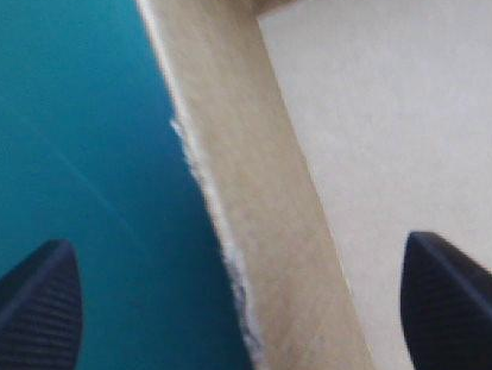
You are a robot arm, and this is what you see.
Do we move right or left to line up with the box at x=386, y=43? Right!
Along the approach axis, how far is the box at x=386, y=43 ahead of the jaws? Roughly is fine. Still 12 centimetres.
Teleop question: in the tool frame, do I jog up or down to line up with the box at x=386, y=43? You'd move up.
